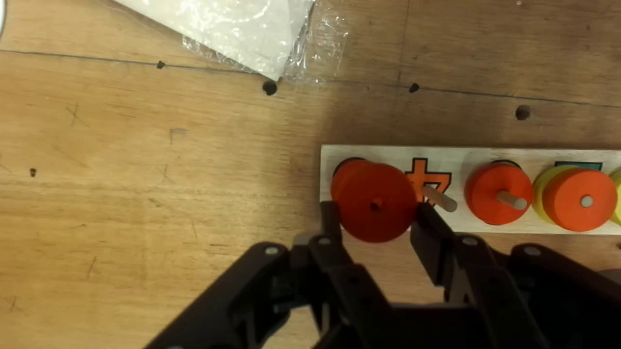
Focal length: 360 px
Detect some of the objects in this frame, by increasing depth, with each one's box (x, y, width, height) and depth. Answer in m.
clear plastic bag: [114, 0, 234, 83], 0.206 m
yellow wooden disc: [532, 165, 45, 59], 0.217 m
wooden peg board: [320, 145, 301, 90], 0.228 m

